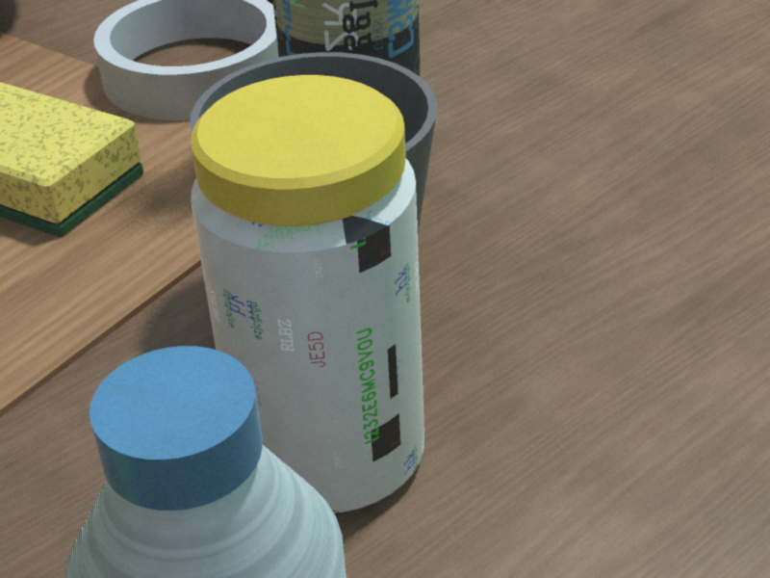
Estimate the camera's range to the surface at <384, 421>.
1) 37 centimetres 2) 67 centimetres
1

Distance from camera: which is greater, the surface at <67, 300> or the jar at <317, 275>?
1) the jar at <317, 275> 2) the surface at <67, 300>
2

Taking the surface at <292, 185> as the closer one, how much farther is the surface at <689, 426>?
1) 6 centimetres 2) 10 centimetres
2

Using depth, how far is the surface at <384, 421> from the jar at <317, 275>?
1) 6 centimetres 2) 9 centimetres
1

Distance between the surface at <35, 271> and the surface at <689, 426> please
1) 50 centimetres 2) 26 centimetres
2

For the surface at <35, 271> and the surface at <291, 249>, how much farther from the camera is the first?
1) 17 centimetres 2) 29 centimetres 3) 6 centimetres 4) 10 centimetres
1

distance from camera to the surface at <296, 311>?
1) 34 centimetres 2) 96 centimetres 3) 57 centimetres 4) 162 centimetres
1

